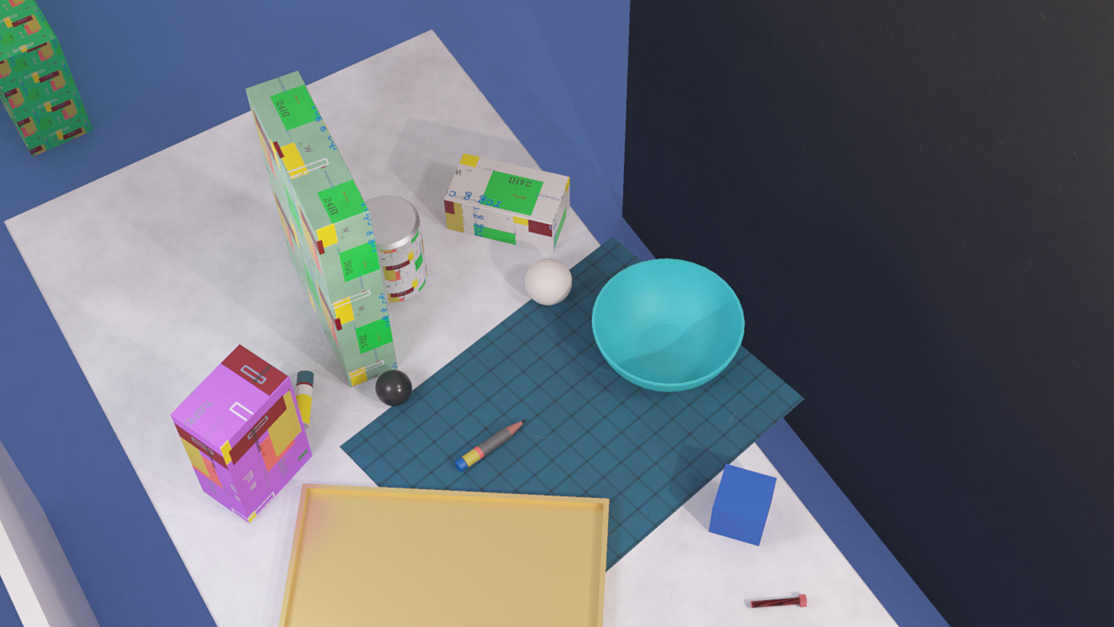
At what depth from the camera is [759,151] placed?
209.3cm

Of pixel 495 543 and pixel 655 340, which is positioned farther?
pixel 655 340

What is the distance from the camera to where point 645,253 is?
2.610m

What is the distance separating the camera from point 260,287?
5.959ft

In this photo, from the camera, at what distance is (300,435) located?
64.80 inches

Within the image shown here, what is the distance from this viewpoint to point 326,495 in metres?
1.666

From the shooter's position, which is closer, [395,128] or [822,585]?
[822,585]

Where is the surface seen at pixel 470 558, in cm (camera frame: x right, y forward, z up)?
(-8.8, 162.5, -24.9)

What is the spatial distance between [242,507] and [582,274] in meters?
0.469

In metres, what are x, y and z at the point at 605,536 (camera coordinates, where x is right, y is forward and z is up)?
(0.050, 1.625, -0.227)

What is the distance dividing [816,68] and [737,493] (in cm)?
54.7

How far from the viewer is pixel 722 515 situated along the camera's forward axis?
160.1 cm

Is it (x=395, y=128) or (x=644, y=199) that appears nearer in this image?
(x=395, y=128)

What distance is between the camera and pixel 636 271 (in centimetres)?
175.7

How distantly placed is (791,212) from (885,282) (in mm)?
192

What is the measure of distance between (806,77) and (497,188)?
0.396 metres

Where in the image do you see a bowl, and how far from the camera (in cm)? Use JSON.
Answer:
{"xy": [668, 324], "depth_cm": 177.7}

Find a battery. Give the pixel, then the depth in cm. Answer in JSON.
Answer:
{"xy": [305, 395], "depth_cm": 171.7}

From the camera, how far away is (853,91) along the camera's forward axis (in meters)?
1.815
